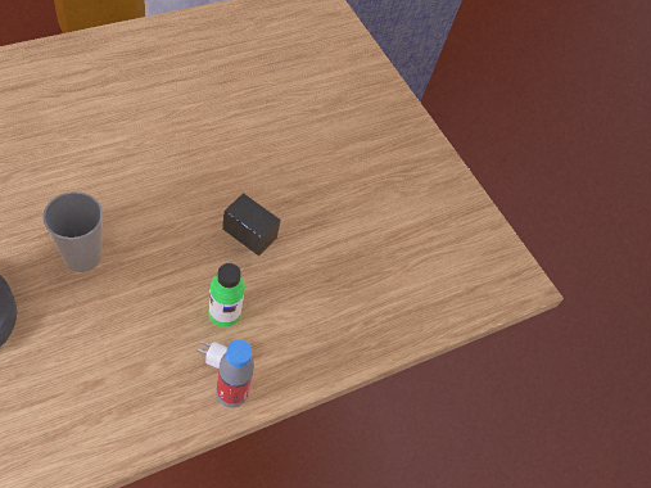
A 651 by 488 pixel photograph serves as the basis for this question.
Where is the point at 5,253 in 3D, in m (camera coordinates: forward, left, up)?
(0.962, 0.462, -0.014)

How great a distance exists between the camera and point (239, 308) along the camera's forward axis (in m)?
0.937

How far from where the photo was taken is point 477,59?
2.600 meters

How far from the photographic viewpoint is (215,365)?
3.000ft

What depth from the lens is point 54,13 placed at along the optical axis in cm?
236.5

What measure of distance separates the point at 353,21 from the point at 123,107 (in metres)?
0.496

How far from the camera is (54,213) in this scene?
0.917 m

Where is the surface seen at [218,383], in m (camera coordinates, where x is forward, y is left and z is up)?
(0.861, 0.135, -0.177)

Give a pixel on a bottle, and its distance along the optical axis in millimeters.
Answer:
(235, 374), 814 millimeters

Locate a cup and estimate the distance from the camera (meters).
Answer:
(75,222), 0.958 meters

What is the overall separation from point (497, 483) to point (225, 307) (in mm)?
1118

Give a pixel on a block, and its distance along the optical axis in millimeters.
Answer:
[251, 224], 1004 millimeters

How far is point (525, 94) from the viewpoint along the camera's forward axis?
254.0 centimetres

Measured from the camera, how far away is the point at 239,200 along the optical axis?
1.023m

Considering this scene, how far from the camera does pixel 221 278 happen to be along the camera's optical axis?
2.873 feet
